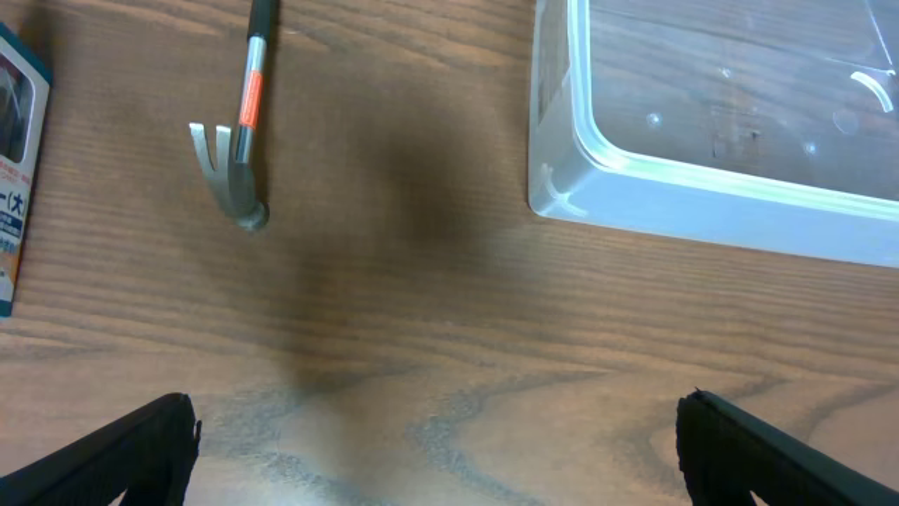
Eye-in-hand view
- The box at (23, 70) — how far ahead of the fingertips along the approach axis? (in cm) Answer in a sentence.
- Ignoring sideways offset, the box at (23, 70) is ahead of the fingertips along the tool axis by 16.9 cm.
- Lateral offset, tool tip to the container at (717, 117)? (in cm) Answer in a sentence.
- The TCP must translate sideways to align with the container at (717, 117), by 18.3 cm right.
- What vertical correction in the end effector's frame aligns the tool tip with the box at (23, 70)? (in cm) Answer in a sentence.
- The up/down offset of the box at (23, 70) from the tool axis, in the gripper frame, is 5.5 cm up.
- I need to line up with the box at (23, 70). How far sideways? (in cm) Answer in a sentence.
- The left/right gap between the gripper fingers and the box at (23, 70) measures 21.2 cm left.
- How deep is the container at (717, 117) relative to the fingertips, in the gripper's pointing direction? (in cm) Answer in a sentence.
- The approach-axis offset between the TCP and the container at (717, 117) is 25.2 cm.
